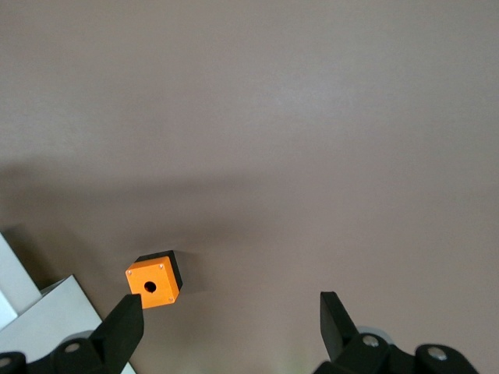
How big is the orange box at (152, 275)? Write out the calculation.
Real size ≈ 9.8 cm
Endpoints: (147, 254), (161, 305)
Size in pixels = √((161 - 147)² + (305 - 254)²) = 53 px
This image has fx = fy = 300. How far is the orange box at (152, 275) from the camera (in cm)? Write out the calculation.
Depth = focal length × real size / size in pixels = 300 × 9.8 / 53 = 55.5 cm
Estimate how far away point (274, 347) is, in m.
0.63
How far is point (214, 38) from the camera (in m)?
0.52
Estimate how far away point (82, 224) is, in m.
0.59
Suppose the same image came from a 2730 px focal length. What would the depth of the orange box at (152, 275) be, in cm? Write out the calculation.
Depth = focal length × real size / size in pixels = 2730 × 9.8 / 53 = 504.8 cm
